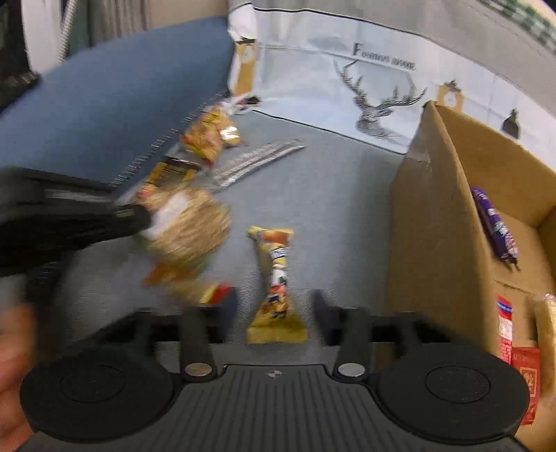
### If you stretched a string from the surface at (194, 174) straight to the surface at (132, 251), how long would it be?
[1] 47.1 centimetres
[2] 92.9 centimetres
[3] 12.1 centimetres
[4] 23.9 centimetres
[3]

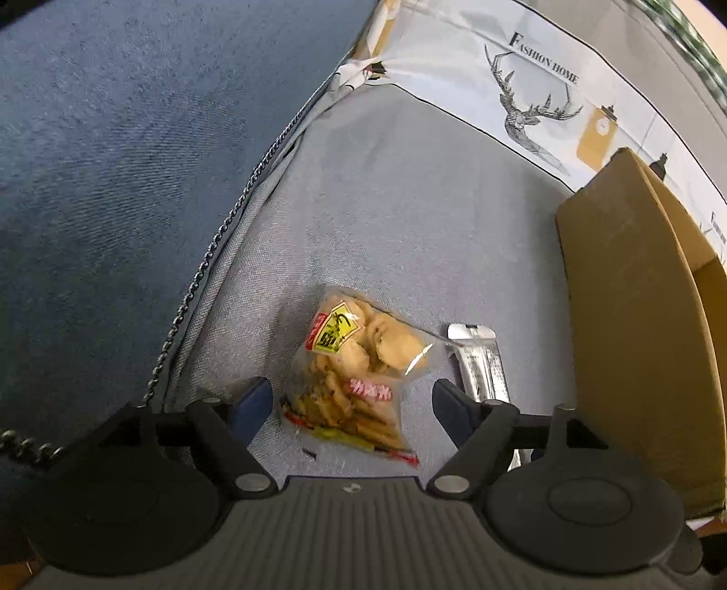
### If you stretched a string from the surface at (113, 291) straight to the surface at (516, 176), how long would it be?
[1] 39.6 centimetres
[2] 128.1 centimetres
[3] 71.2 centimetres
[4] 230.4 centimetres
[1]

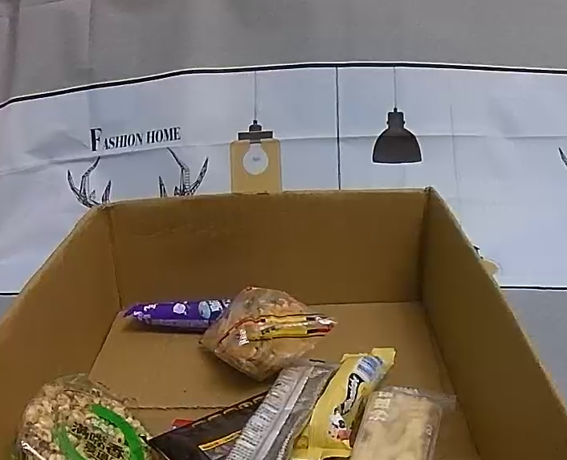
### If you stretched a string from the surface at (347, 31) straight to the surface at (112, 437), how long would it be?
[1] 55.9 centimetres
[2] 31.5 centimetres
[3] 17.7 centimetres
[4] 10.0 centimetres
[1]

